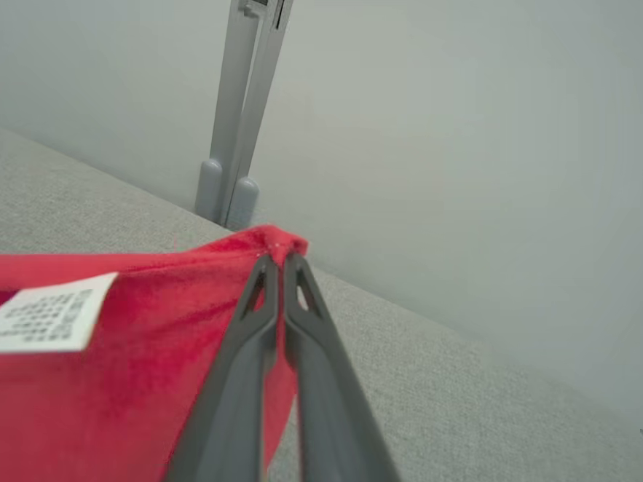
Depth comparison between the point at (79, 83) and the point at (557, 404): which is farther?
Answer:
The point at (79, 83)
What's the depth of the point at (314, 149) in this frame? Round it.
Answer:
0.53 m
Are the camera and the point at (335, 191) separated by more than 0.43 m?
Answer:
Yep
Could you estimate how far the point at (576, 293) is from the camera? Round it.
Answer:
0.58 m
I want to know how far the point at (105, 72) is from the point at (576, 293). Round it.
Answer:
0.80 m
